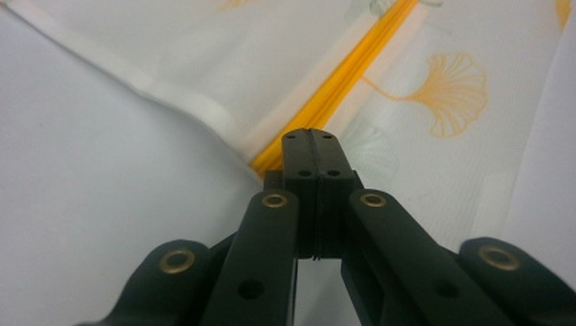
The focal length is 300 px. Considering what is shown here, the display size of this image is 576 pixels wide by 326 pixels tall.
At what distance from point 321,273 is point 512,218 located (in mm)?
85

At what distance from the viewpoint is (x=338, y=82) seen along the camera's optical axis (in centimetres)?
14.6

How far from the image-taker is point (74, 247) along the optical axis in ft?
0.35

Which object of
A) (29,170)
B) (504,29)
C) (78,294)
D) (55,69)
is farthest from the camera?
(504,29)

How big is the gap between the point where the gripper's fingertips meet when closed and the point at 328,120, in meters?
0.03

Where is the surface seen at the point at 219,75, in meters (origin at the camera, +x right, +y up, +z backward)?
(-0.032, 0.041, -0.138)

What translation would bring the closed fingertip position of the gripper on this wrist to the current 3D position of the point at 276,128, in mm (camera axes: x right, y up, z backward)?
(-15, 16, -8)

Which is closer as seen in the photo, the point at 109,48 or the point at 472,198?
the point at 472,198

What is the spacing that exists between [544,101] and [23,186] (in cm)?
24.5

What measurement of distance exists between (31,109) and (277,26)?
126mm

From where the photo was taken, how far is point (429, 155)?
0.438ft

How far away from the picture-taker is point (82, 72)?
0.485 feet

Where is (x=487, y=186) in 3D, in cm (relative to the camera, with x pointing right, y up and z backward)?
(8.7, -1.0, -12.8)

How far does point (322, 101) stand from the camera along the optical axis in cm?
13.9

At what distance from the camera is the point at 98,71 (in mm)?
148

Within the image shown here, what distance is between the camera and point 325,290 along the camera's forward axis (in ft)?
0.34

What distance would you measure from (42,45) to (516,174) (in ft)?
0.80

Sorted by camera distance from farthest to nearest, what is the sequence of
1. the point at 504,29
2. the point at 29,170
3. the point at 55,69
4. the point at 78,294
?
the point at 504,29, the point at 55,69, the point at 29,170, the point at 78,294

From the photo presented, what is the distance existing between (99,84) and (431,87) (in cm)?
16.7

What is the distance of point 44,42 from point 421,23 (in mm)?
213

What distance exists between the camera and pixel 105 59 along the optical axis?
14.8 centimetres

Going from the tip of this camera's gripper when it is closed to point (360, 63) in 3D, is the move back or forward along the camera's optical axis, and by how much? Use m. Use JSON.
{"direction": "forward", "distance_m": 0.042}

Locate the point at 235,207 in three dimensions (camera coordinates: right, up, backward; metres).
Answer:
(-0.021, -0.018, -0.118)

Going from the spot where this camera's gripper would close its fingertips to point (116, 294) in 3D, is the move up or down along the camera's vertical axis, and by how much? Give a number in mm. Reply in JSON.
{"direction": "down", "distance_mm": 43}

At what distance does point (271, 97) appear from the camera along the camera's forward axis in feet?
0.45

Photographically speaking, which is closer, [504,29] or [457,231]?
[457,231]

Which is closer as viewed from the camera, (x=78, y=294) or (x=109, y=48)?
(x=78, y=294)
